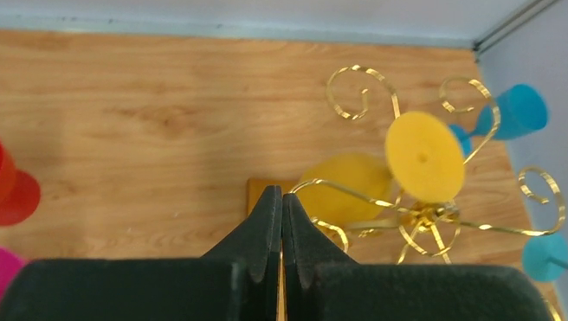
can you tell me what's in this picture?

a black gripper is over a wooden surface with a curly gold wire rack, yellow round-ended items and some red, pink and blue things around the edges.

What distance is the spot at pixel (487, 50) from the camera at? Roughly is fine. Say it as you would aloud.

eighty-seven centimetres

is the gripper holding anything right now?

it doesn't look like it's holding anything, as its fingers appear closed with nothing clearly between them.

Compute the depth of the rack at pixel (546, 198) in camera coordinates. Roughly is fine. Say it as you would aloud.

seventy-eight centimetres

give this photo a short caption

gripper above a gold wire rack and colorful items

